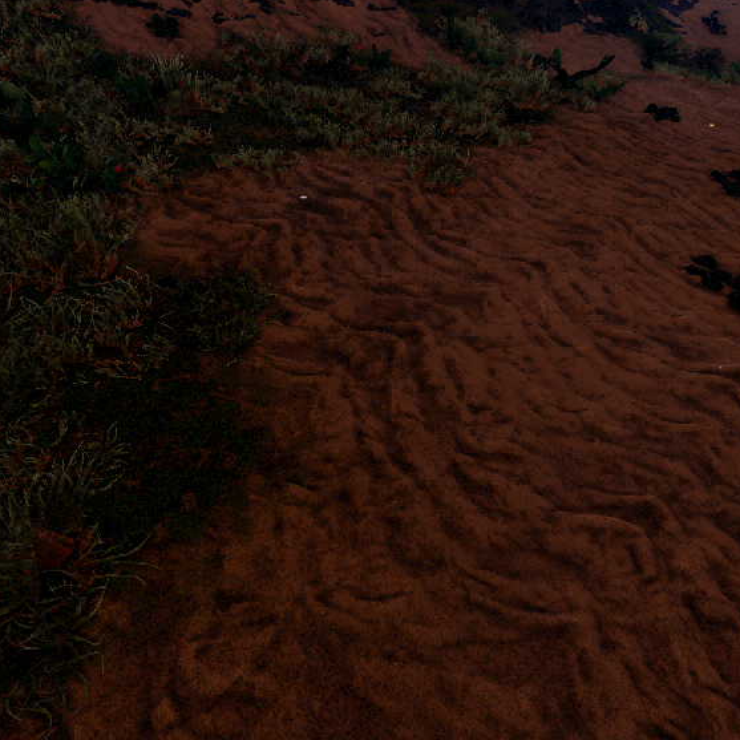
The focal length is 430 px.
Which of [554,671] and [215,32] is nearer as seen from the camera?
[554,671]

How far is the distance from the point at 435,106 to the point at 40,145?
15.0ft

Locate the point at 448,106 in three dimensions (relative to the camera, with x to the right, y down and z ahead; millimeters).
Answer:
(1008, -3418, 5667)

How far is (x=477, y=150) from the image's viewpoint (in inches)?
191

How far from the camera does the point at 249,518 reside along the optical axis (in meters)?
1.59

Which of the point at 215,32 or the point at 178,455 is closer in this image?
the point at 178,455

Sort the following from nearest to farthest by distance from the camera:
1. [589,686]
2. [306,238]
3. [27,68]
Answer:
[589,686]
[306,238]
[27,68]

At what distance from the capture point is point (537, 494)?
73.3 inches

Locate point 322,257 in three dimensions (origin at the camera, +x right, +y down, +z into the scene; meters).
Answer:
(-0.33, -0.77, 2.90)

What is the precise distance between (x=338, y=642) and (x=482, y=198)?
3685 mm

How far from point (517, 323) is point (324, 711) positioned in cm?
221

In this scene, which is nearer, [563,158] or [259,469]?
[259,469]

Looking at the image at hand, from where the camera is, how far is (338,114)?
16.6 feet

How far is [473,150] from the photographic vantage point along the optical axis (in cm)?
484

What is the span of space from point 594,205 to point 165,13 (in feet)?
20.1

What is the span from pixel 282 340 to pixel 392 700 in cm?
165

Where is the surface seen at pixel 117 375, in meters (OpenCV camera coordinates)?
(-1.19, 0.03, 1.94)

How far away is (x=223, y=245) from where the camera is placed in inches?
114

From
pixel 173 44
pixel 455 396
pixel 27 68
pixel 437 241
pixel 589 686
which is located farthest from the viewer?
pixel 173 44

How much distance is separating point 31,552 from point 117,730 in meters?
0.58

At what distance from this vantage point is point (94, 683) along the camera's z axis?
119 cm

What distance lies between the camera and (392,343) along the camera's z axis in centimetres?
241

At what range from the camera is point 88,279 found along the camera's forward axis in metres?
2.39
